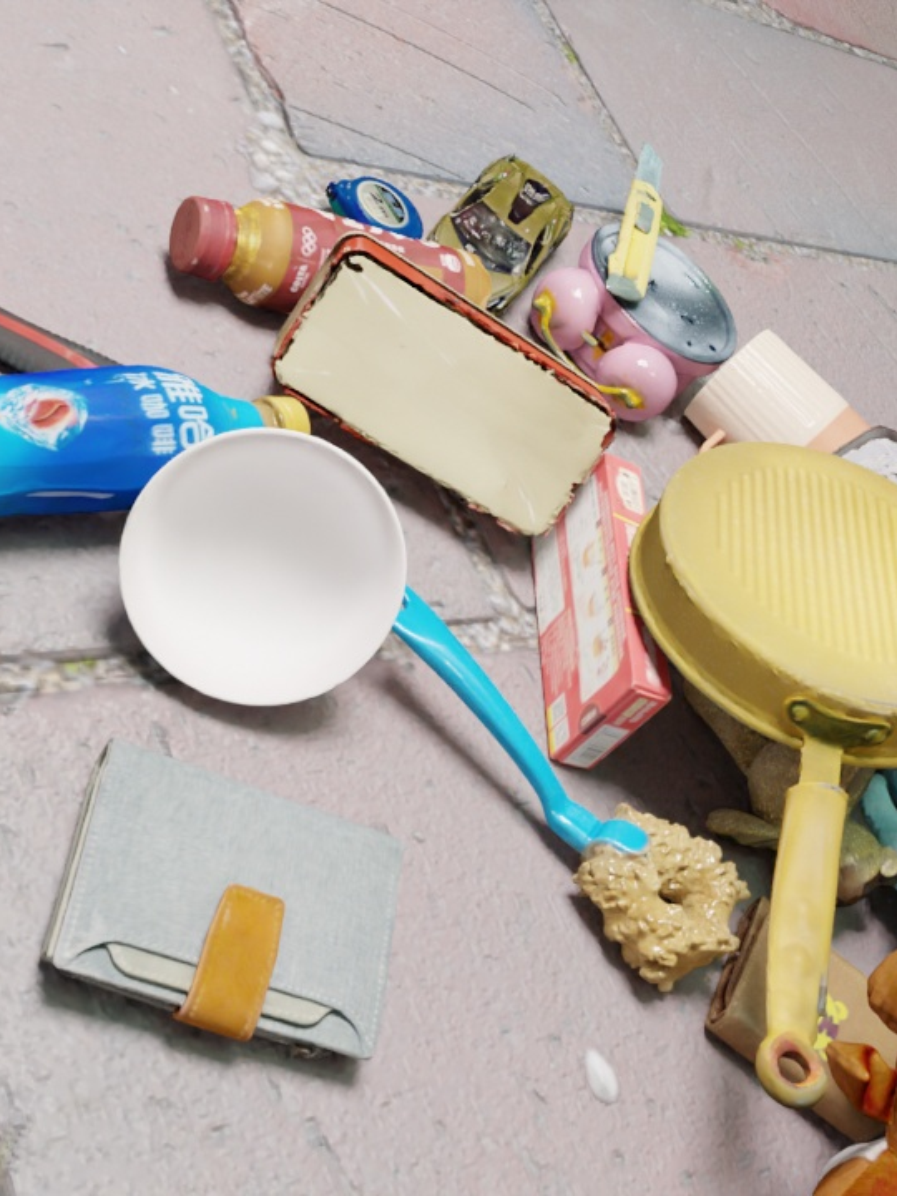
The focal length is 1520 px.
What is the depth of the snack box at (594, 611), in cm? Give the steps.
Opposite edges: (599, 461), (619, 744)
Physical size parallel to the image plane ~ 14.6 cm
Size in pixels = sqrt((619 - 599)**2 + (744 - 461)**2) = 284 px
Distance = focal length * physical size / size in pixels = 1520 * 14.6 / 284 = 78.1 cm
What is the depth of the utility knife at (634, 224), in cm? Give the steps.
Opposite edges: (653, 149), (619, 300)
Physical size parallel to the image plane ~ 10.1 cm
Size in pixels = sqrt((653 - 619)**2 + (300 - 149)**2) = 155 px
Distance = focal length * physical size / size in pixels = 1520 * 10.1 / 155 = 99.0 cm
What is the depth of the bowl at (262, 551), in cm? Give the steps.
Opposite edges: (117, 567), (408, 567)
Physical size parallel to the image plane ~ 12.7 cm
Size in pixels = 408 - 117 = 291 px
Distance = focal length * physical size / size in pixels = 1520 * 12.7 / 291 = 66.3 cm
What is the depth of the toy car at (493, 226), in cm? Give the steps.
Opposite edges: (567, 198), (475, 301)
Physical size parallel to the image plane ~ 8.8 cm
Size in pixels = sqrt((567 - 475)**2 + (301 - 198)**2) = 138 px
Distance = focal length * physical size / size in pixels = 1520 * 8.8 / 138 = 96.9 cm
